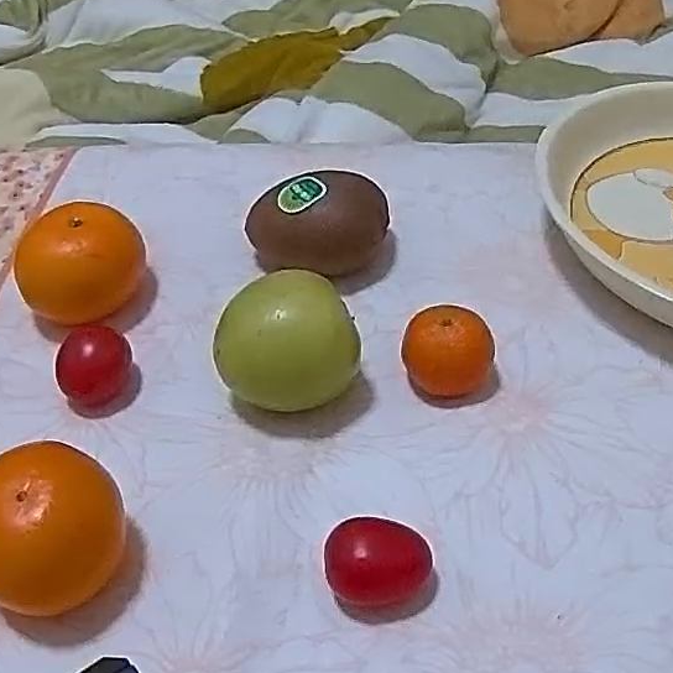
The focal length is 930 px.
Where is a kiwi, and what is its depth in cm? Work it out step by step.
Location: (327, 222)
Endpoints: (246, 223), (387, 223)
Size in pixels = 387 - 246 = 141 px
Actual size ≈ 6.2 cm
Distance = focal length × actual size / size in pixels = 930 × 6.2 / 141 = 40.9 cm
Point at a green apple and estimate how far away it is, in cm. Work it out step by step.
Location: (285, 338)
Endpoints: (221, 376), (348, 313)
Size in pixels = √((348 - 221)² + (376 - 313)²) = 142 px
Actual size ≈ 5.2 cm
Distance = focal length × actual size / size in pixels = 930 × 5.2 / 142 = 34.1 cm
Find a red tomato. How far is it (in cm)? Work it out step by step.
Location: (374, 562)
Endpoints: (324, 562), (432, 562)
Size in pixels = 432 - 324 = 108 px
Actual size ≈ 3.5 cm
Distance = focal length × actual size / size in pixels = 930 × 3.5 / 108 = 30.1 cm
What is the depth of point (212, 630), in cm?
29.8
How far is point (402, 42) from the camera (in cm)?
82.6
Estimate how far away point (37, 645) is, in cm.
29.1
